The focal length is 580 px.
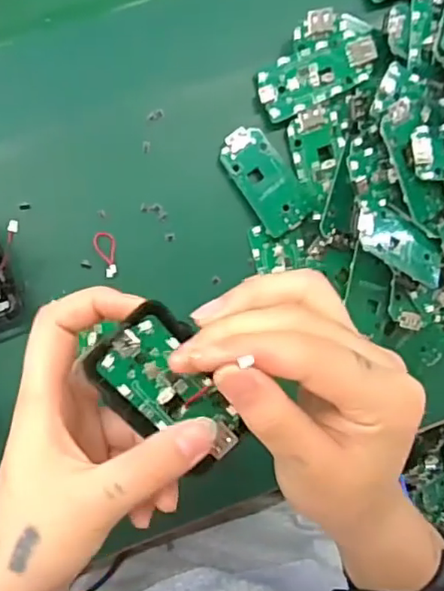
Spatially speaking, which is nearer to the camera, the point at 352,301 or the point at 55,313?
the point at 55,313

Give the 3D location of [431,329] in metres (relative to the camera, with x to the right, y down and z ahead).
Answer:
(0.129, 0.024, 0.373)

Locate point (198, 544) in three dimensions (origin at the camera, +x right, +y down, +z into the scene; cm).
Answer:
(-1.7, 18.5, 40.2)

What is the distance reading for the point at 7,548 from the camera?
8.39 inches

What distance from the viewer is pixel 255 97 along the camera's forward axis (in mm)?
364

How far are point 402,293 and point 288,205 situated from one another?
0.09m

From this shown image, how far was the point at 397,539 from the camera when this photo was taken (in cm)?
26.7

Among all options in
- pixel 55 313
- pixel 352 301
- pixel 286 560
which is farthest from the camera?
pixel 286 560

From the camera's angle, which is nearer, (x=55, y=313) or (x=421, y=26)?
(x=55, y=313)

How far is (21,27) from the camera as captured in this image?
35.3 centimetres

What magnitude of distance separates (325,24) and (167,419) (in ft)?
0.81

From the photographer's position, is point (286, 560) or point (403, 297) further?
point (286, 560)

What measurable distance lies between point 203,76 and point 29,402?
225 millimetres

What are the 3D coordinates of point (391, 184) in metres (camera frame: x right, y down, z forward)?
(0.092, -0.059, 0.345)

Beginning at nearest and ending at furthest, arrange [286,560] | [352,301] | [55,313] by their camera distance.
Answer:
[55,313]
[352,301]
[286,560]

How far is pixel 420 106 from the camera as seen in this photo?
1.151 feet

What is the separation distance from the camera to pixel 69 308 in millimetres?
239

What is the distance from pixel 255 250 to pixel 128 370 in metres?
0.15

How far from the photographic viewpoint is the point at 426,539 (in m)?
0.28

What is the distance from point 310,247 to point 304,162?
0.05 meters

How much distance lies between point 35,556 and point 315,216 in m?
0.25

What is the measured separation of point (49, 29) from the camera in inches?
13.98

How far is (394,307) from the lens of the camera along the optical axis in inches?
14.03
